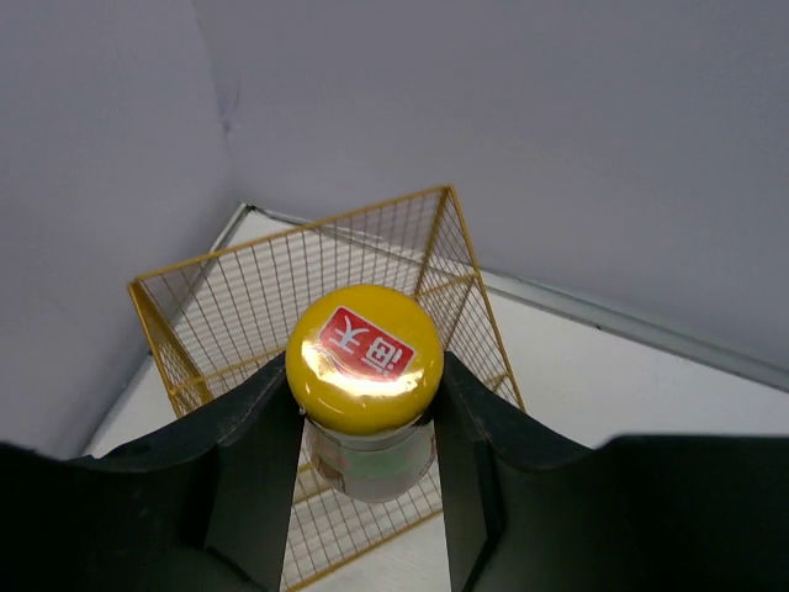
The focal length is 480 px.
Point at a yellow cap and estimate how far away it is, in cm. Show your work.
Pixel: (363, 354)
Opposite edges: (286, 360), (441, 360)
Size in pixels = 441 − 286 = 155 px
Physical size ≈ 3.6 cm
Distance from the camera = focal length × physical size ÷ size in pixels = 480 × 3.6 ÷ 155 = 11.1 cm
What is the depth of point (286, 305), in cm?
59.9
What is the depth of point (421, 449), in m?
0.139
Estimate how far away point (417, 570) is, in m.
0.466
